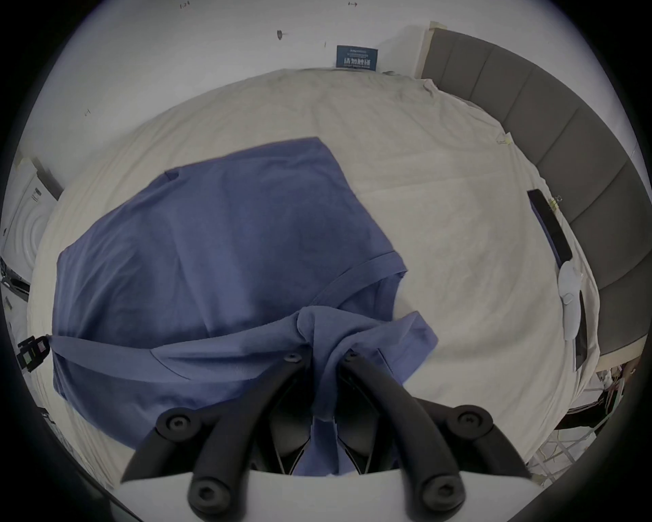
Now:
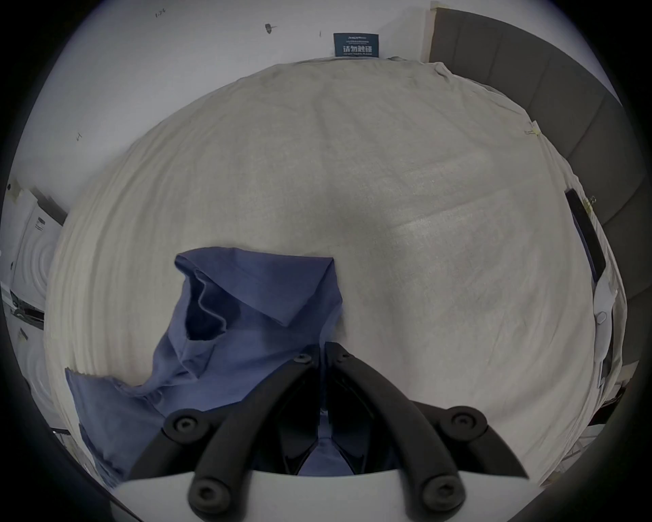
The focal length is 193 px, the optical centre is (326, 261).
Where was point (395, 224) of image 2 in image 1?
[364, 195]
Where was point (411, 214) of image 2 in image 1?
[377, 190]
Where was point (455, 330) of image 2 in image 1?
[410, 272]
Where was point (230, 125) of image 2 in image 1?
[239, 118]
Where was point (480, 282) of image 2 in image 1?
[432, 241]
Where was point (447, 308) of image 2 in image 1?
[403, 255]
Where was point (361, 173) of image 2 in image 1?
[342, 161]
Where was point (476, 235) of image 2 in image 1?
[431, 208]
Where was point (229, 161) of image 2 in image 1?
[239, 145]
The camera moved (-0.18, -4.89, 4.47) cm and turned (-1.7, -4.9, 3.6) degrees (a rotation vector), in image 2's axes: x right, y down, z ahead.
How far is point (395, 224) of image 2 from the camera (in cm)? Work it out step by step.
Same point in image 1: (364, 195)
Lens distortion: small
With the camera's turn undone = (364, 195) rotated by (1.7, 4.9, -3.6) degrees = (377, 184)
Parallax in y = 184 - 224 = -40 px
Pixels from centre = 184 - 261 = -77 px
Depth = (focal length * move down - pixels from centre * move ahead) / parallax = (193 * (-4.89) - (-77) * 4.47) / (-40) = (-943.77 - (-344.19)) / (-40) = -599.58 / (-40) = 15.0 cm
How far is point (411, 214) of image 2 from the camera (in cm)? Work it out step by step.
Same point in image 1: (377, 190)
Lens distortion: too large to triangulate
Depth ~ 14.4 cm
